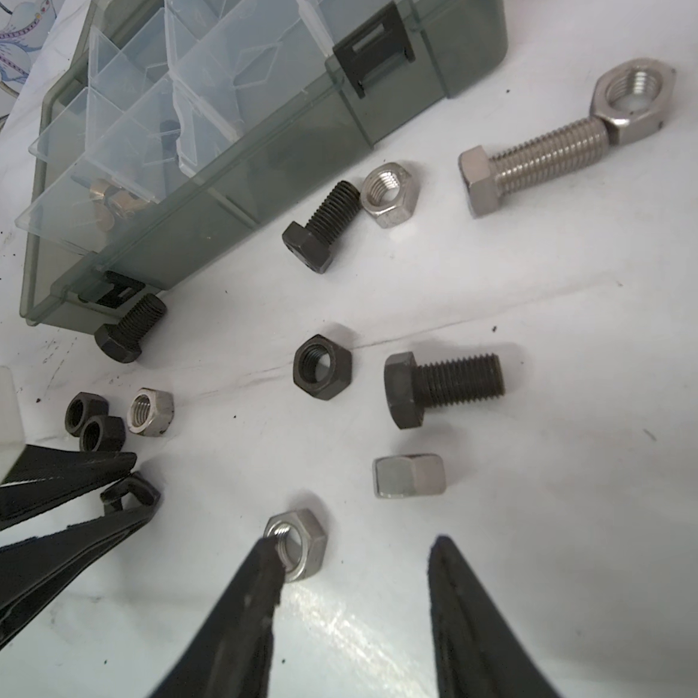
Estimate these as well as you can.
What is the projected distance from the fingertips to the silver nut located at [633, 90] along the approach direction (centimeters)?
About 10.6cm along the axis.
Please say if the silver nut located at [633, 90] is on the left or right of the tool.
Right, no doubt.
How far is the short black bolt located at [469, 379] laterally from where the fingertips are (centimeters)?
Should be 4.3cm to the right.
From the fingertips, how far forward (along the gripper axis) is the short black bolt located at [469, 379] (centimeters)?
About 5.3cm along the axis.
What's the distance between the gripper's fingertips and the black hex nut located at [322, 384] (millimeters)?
About 81mm.
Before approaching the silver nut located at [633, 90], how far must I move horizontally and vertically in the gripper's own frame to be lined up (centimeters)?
You'd move 10.7cm to the right and 9.4cm up.
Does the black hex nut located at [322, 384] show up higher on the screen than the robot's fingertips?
Yes.
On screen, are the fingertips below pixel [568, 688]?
No.
